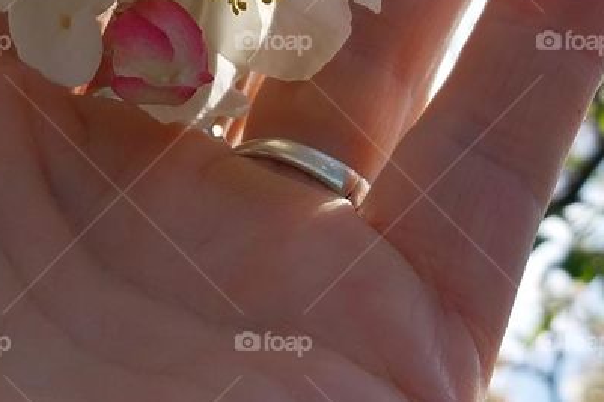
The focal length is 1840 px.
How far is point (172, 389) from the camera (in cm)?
19.9
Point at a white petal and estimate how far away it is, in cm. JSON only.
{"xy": [59, 3], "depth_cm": 22.3}
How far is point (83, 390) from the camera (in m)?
0.20
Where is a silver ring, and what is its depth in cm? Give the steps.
Location: (311, 166)
Opposite edges: (241, 140), (368, 191)
Span in the image = √((368 − 241)² + (191 − 140)²) = 137 px
Physical span ≈ 1.8 cm
Depth = focal length × physical span / span in the image = 1840 × 1.8 / 137 = 24.2 cm
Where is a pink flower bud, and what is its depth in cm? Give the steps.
Location: (154, 54)
Opposite edges: (104, 30), (211, 79)
Span in the image = √((211 − 104)² + (79 − 30)²) = 118 px
Physical span ≈ 1.3 cm
Depth = focal length × physical span / span in the image = 1840 × 1.3 / 118 = 20.3 cm
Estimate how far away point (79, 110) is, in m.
0.24
